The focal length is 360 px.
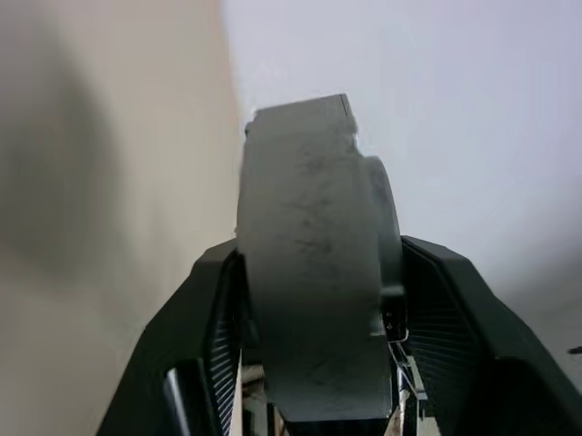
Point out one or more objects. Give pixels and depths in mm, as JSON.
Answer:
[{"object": "motor housing", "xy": [309, 273], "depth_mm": 74}]

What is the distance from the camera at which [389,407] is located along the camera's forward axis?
91 millimetres

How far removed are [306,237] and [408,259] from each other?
0.079ft

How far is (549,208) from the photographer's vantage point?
0.949 meters

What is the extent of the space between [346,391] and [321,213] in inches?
1.74

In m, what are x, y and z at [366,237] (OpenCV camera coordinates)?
(0.016, 0.004, 0.076)

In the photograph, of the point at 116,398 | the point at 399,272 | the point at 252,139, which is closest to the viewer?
the point at 116,398

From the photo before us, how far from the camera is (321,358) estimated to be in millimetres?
81

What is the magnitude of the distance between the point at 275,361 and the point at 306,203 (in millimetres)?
37

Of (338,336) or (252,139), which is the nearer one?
(338,336)

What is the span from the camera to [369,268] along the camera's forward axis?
0.074m

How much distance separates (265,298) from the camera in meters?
0.076

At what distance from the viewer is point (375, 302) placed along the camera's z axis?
0.240 ft

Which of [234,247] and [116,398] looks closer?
[116,398]

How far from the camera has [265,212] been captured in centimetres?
8.3

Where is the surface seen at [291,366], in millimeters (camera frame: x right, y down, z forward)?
(0, 34, 82)

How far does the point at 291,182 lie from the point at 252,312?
32mm

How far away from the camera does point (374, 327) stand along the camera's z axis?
75 mm
